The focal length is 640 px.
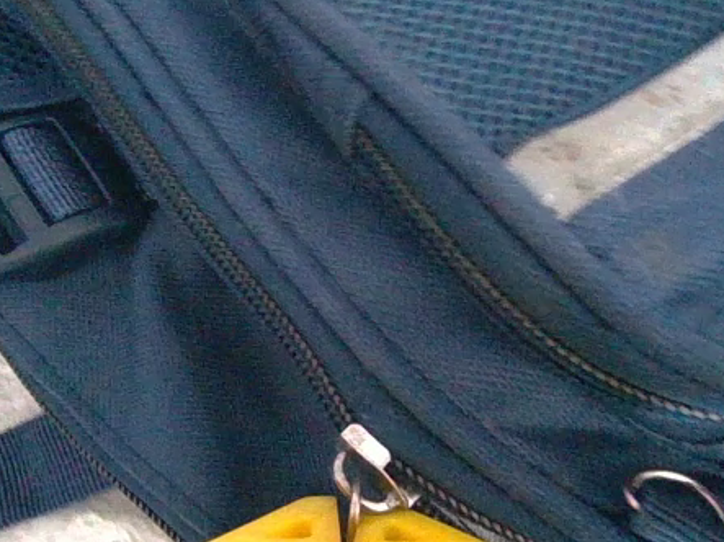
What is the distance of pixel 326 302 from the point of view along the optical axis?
9.1cm

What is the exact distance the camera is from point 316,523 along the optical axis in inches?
3.17

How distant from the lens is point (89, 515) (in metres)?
0.155

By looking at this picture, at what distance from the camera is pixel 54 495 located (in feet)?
0.500

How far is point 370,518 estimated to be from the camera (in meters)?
0.082

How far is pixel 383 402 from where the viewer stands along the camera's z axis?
0.091 metres

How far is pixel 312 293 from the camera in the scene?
91 mm
